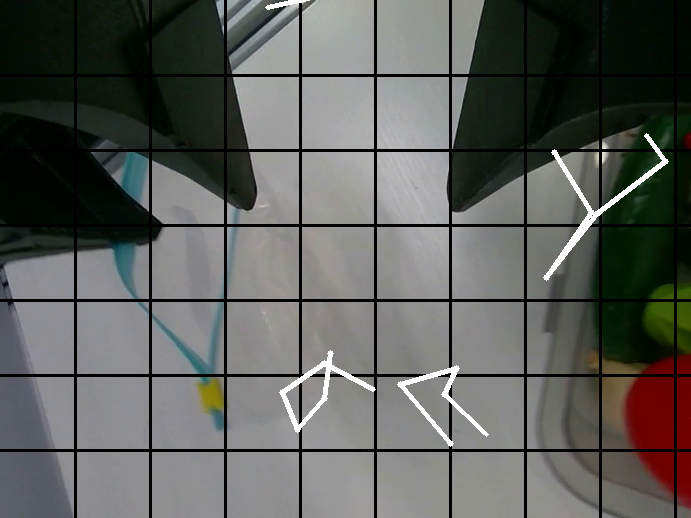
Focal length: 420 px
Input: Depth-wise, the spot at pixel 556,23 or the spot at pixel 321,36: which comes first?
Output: The spot at pixel 556,23
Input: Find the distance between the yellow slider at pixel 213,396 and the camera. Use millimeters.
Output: 443 millimetres
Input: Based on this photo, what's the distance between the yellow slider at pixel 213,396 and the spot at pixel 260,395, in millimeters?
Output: 61 millimetres
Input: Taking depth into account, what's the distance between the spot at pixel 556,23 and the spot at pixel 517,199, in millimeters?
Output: 274 millimetres
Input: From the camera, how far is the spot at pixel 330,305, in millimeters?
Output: 392 millimetres
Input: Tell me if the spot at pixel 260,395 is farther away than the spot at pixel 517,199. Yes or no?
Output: Yes
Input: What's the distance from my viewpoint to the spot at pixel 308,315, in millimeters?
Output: 400 millimetres
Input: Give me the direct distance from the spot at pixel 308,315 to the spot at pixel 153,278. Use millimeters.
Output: 206 millimetres
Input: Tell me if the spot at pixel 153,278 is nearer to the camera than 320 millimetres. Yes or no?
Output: No
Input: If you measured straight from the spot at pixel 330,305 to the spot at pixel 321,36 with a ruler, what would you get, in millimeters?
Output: 259 millimetres
